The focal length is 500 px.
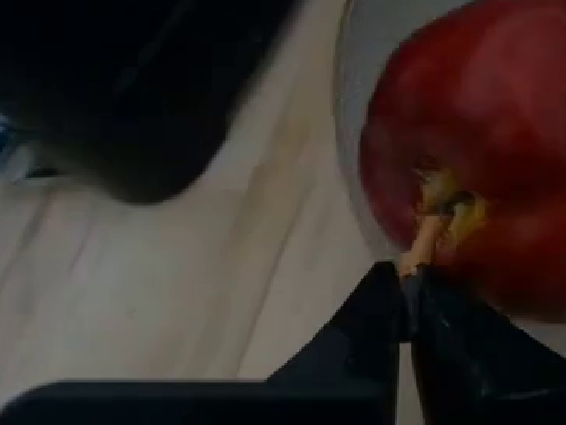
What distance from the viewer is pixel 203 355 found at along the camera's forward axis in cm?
19.7

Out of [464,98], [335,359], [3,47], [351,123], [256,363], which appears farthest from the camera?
[351,123]

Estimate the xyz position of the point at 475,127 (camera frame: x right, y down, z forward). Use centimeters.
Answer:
(3.6, -1.6, 8.9)

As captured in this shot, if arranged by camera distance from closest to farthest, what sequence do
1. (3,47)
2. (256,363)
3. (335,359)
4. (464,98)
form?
(335,359), (464,98), (3,47), (256,363)

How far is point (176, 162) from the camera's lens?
21.2cm

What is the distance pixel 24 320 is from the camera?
0.228 metres

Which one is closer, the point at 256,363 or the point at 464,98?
the point at 464,98

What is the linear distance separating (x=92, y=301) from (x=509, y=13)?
193mm

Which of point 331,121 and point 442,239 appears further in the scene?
point 331,121

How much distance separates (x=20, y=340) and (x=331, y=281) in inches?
5.17

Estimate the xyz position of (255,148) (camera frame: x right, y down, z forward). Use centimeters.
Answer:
(-1.1, -2.8, 22.1)

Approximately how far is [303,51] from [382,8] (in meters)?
0.042

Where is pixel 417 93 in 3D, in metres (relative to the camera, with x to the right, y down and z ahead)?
(0.027, -0.024, 0.099)

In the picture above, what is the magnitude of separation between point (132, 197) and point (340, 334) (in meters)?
0.167

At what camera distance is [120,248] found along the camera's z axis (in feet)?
0.737

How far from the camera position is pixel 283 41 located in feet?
0.782

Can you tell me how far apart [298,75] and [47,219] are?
12.9 centimetres

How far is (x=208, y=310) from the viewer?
0.665 feet

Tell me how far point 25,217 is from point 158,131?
0.289 ft

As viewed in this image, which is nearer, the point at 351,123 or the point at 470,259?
the point at 470,259

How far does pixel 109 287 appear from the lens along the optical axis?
8.65 inches

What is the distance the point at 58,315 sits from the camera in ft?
0.732

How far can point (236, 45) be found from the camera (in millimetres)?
217
